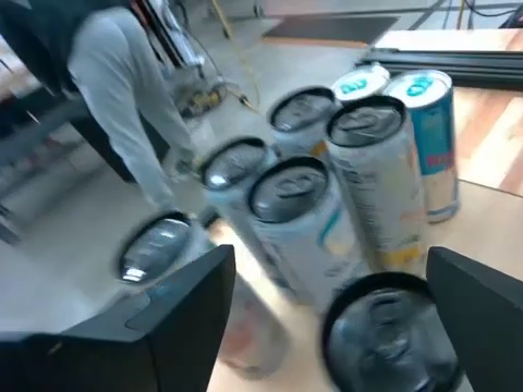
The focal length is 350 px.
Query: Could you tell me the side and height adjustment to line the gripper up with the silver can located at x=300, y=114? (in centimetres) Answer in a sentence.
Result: Lining up the fingers on the silver can located at x=300, y=114 means moving them 1.0 centimetres left and 2.4 centimetres up.
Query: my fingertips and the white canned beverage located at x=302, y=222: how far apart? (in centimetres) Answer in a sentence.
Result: Measured at the fingertips, my distance to the white canned beverage located at x=302, y=222 is 8.5 centimetres.
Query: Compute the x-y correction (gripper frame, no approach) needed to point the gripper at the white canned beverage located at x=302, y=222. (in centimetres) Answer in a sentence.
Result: The sideways and vertical offset from the gripper's axis to the white canned beverage located at x=302, y=222 is 0.9 centimetres left and 2.3 centimetres down.
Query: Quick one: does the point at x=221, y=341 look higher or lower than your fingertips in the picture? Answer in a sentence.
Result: In the picture, the point at x=221, y=341 appears lower than the fingertips.
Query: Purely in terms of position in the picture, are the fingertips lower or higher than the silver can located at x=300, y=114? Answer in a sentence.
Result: The fingertips are lower in the picture.
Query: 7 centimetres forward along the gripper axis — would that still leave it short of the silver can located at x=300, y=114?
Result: yep
